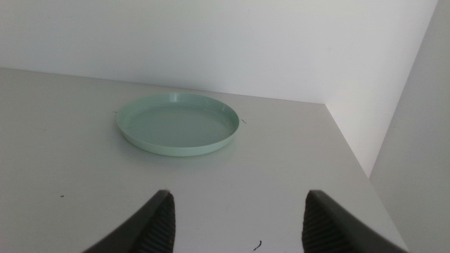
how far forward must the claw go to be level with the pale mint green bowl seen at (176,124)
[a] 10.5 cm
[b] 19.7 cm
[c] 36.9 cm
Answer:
c
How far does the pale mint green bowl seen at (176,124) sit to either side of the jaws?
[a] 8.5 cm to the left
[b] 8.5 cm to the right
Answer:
a
